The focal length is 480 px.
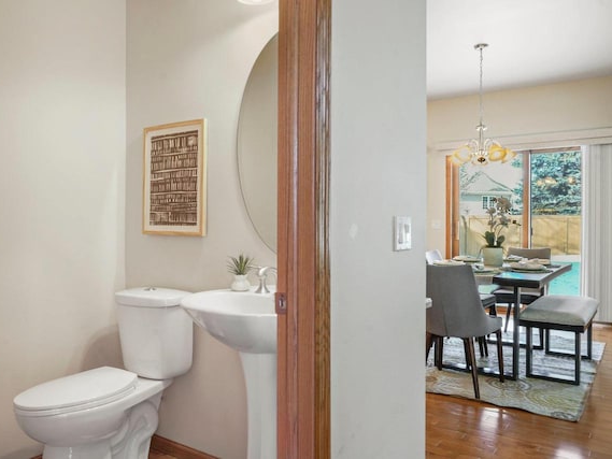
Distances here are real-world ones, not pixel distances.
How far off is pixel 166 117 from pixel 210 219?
0.59 m

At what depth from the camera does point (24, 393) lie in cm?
179

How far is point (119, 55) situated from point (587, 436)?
3130 millimetres

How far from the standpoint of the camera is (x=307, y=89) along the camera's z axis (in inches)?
44.3

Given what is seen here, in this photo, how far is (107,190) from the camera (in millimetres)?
2445

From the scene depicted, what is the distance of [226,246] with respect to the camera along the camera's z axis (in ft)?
6.95

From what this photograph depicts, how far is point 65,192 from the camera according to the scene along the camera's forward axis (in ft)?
7.49

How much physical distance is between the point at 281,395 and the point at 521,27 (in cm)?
370

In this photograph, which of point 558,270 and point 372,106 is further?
point 558,270

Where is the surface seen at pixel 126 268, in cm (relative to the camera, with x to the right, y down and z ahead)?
(-96, 21, 252)

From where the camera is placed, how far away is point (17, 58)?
6.93ft

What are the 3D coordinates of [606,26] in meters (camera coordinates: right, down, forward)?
(2.34, -1.59, 3.77)

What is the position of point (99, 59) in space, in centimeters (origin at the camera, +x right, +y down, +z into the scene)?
(-105, -86, 239)

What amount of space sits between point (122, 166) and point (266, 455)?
64.2 inches

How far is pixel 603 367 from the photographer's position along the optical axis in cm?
364

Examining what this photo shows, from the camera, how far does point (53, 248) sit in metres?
2.25

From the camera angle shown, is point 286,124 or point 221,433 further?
point 221,433

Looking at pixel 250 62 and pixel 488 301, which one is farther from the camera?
pixel 488 301

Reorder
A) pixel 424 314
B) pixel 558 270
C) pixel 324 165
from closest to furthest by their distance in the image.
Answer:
pixel 324 165, pixel 424 314, pixel 558 270

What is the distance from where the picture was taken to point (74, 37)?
91.3 inches

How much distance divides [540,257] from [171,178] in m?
3.66

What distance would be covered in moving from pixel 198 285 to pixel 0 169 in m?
1.00

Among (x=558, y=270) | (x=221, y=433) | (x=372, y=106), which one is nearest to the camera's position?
(x=372, y=106)
